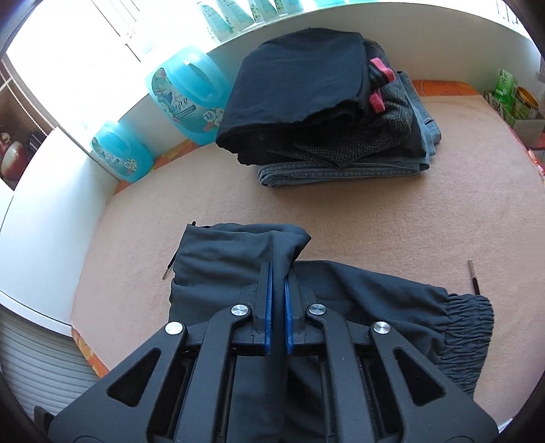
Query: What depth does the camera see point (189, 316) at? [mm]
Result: about 186 mm
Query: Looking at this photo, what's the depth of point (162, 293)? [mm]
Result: about 268 mm
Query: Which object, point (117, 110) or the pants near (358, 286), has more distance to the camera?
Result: point (117, 110)
